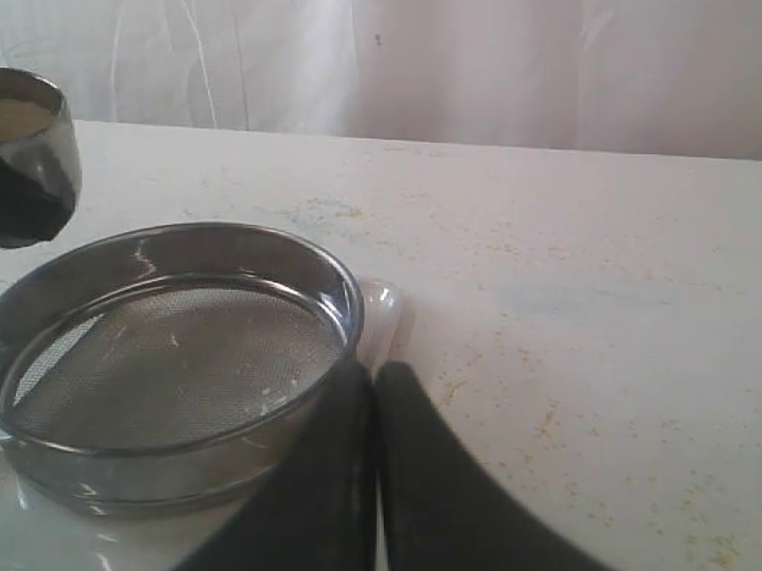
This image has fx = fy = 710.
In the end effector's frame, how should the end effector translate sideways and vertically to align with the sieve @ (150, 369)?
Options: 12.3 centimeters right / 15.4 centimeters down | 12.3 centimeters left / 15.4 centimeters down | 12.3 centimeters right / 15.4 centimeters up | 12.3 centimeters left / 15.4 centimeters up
12.3 centimeters left / 15.4 centimeters down

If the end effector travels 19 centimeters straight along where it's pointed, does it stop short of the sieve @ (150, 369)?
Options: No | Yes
Yes

